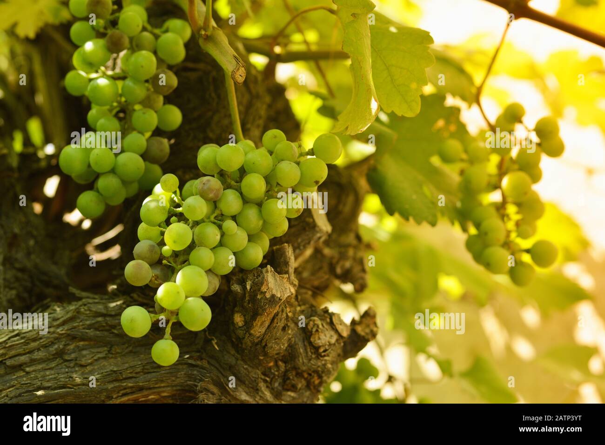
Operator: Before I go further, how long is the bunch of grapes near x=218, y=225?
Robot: Maybe 14.8 centimeters.
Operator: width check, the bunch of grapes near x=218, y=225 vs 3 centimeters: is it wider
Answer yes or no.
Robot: Yes
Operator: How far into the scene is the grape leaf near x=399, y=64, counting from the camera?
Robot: Somewhere near 50.2 centimeters.
